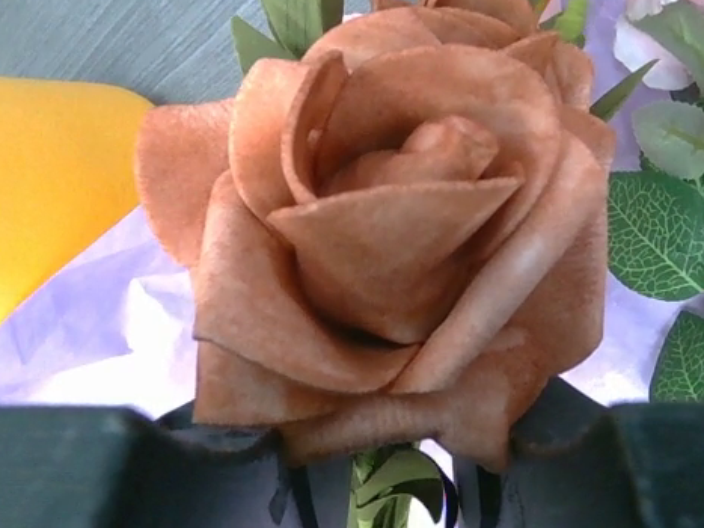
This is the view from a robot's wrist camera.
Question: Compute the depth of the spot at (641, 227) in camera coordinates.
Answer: 16.9 centimeters

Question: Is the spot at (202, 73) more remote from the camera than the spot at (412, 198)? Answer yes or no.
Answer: yes

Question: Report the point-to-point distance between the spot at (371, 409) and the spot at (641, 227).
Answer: 12.2 centimeters

